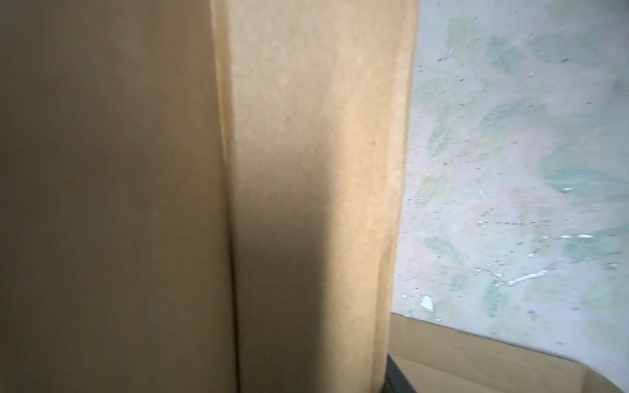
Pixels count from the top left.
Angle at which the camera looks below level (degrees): 63 degrees
